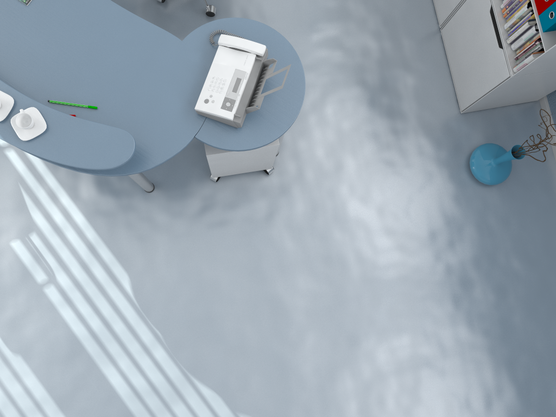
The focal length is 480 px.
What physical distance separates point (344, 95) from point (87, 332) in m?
2.05

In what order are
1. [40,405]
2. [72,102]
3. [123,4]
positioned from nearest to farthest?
[72,102], [40,405], [123,4]

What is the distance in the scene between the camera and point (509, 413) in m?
2.81

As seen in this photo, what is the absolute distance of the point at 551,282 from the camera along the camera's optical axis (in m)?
2.94

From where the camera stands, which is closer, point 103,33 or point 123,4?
point 103,33

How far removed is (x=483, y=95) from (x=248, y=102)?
1482 mm

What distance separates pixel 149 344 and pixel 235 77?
5.13ft

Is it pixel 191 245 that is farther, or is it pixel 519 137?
pixel 519 137

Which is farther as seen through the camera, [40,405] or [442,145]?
[442,145]

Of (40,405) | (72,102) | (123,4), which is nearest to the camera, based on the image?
(72,102)

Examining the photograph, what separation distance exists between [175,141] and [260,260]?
0.99 meters

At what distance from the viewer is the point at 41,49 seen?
2.10 metres

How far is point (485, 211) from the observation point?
9.72 feet

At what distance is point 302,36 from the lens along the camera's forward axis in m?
3.02

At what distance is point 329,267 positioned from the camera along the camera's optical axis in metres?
2.84

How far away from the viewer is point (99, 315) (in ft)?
8.86

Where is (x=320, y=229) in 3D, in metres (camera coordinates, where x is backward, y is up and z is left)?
(-2.86, -0.13, -0.25)

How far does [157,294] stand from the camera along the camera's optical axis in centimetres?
274

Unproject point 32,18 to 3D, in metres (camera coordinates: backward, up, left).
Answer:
(-2.12, 0.84, 1.08)

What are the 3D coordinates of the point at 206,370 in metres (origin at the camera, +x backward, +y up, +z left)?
(-2.71, -0.91, 0.40)

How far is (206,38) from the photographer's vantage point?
2170 mm

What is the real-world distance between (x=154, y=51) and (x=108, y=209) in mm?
1043

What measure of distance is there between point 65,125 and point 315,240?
151cm
